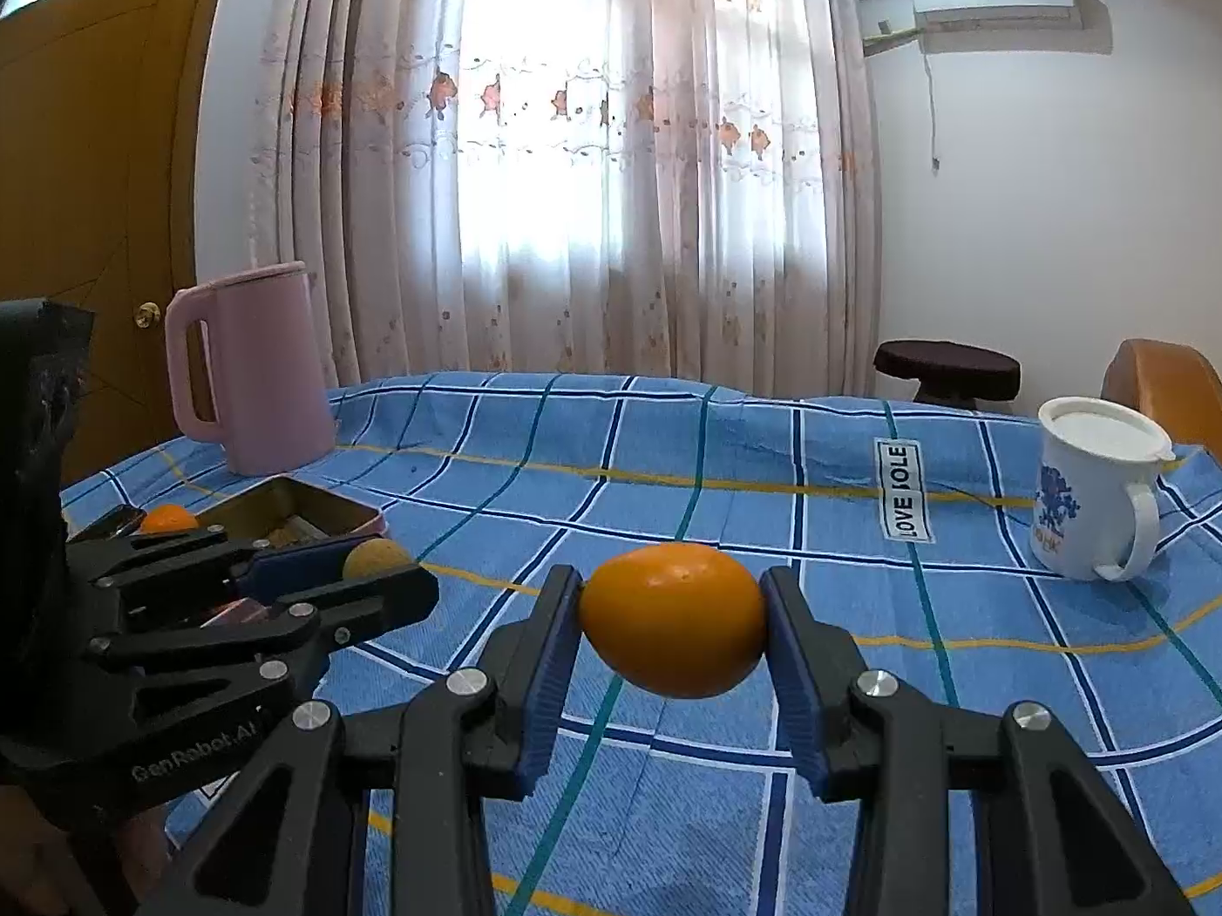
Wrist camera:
With fake shallow focus locked on the nearest part of the scene, which of the pink jug seen at x=270, y=421 or the white mug seen at x=1103, y=452 would look crisper? the white mug
To pan the camera from the pink jug seen at x=270, y=421 toward the white mug seen at x=1103, y=452, which way should it turn, right or left? right
If this photo were printed across a two-page spread, which page would the white mug seen at x=1103, y=452 be on, left or right? right
If a pointer landed on the pink jug seen at x=270, y=421 when it was meant for the orange fruit seen at x=677, y=618, which direction would correct it, left or right? right
To widen the gap between the orange fruit seen at x=677, y=618 and the dark stool seen at x=958, y=374 by moving only the orange fruit seen at x=677, y=618, should it be shoved right or left in the image? left
Hit the dark stool seen at x=958, y=374 from its right side, as seen in the image: would it move toward the picture's middle? yes
